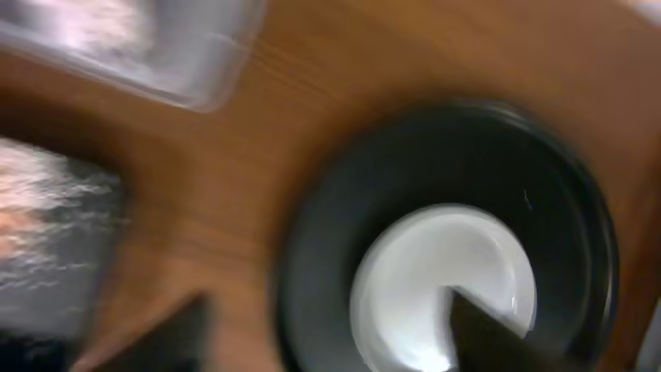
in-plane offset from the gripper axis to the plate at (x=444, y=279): right: 11.5 centimeters / down: 16.3 centimeters
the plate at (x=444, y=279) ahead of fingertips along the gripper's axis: 19.3 centimeters
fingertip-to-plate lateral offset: right: 11.5 centimeters
